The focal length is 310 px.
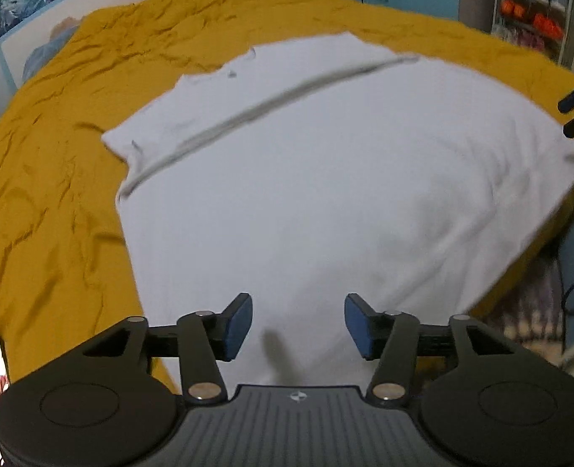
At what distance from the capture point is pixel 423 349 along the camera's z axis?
87 millimetres

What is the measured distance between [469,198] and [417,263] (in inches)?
2.99

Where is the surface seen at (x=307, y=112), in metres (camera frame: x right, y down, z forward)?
(0.020, -0.123, 0.301)

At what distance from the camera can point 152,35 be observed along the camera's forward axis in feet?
3.280

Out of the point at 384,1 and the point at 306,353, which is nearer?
the point at 306,353

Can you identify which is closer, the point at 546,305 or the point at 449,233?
the point at 449,233

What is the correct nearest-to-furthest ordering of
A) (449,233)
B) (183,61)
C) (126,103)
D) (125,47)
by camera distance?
(449,233)
(126,103)
(183,61)
(125,47)

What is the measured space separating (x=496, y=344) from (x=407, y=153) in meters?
0.197

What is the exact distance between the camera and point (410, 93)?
303 millimetres

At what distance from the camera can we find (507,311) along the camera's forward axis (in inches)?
11.32

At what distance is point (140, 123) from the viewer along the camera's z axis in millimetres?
428

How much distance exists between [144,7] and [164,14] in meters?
0.152

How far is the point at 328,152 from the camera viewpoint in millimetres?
250

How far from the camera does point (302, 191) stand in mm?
228

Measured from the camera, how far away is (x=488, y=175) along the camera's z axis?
0.730ft

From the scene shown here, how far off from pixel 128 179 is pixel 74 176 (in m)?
0.184

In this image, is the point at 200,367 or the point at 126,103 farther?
the point at 126,103

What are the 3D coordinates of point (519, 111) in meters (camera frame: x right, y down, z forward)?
(0.268, -0.139, 0.263)

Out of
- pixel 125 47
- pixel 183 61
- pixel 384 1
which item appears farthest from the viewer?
pixel 384 1

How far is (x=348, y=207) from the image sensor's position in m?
0.210

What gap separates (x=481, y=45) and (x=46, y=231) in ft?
2.648

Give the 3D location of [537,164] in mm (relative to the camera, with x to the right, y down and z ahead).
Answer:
(242, -65, 223)

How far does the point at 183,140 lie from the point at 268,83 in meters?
0.154
